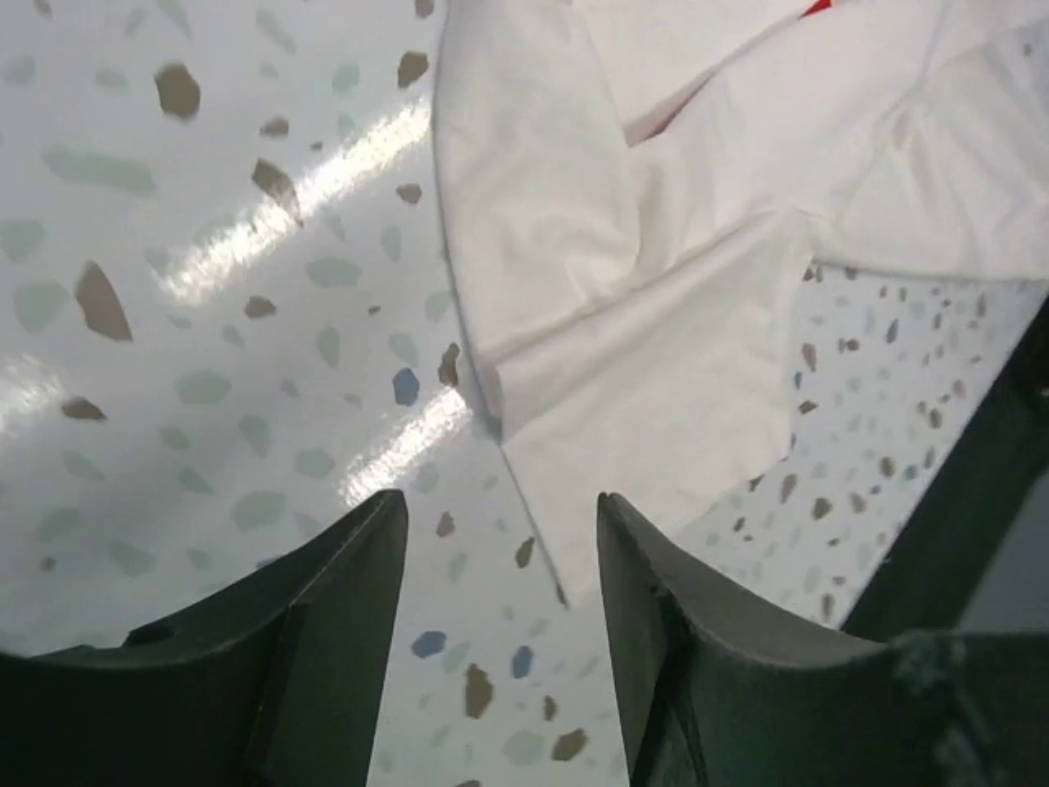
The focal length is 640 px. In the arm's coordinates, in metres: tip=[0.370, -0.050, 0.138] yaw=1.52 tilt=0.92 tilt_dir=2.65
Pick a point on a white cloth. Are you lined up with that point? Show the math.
White cloth: at (869, 131)
Going straight down, the gripper lands at: (354, 447)
Gap right in the image ≈ 0.349 m
Gap up in the image ≈ 0.196 m
Image right, in the arm's axes = (cos(yaw), sin(yaw)) = (cos(1.52), sin(1.52)) = (0.051, 0.999)
Image up, in the arm's axes = (-sin(yaw), cos(yaw)) = (-0.999, 0.051)
Move = gap right × image right + gap up × image up = 0.349 × (0.051, 0.999) + 0.196 × (-0.999, 0.051) = (-0.178, 0.359) m
New position = tip + move = (0.370, -0.050) + (-0.178, 0.359) = (0.192, 0.309) m
Length of the move = √((-0.178)² + 0.359²) = 0.401 m
Lined up (within 0.02 m)? 0.401 ≥ 0.02, so no
